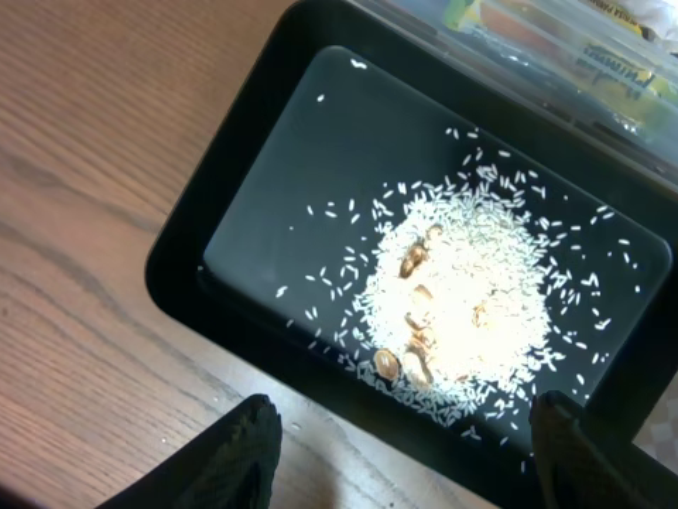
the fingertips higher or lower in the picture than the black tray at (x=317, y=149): lower
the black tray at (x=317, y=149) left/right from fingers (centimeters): 4.9 left
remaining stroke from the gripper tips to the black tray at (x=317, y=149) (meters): 0.201
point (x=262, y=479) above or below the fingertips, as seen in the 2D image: below
